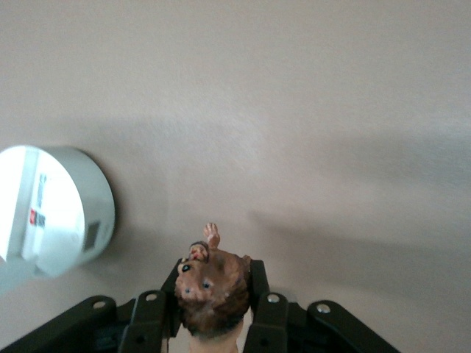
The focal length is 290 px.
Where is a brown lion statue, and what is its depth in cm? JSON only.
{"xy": [214, 282], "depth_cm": 11.1}
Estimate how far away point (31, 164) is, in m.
0.240
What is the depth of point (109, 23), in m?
0.241
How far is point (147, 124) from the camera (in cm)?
24.2
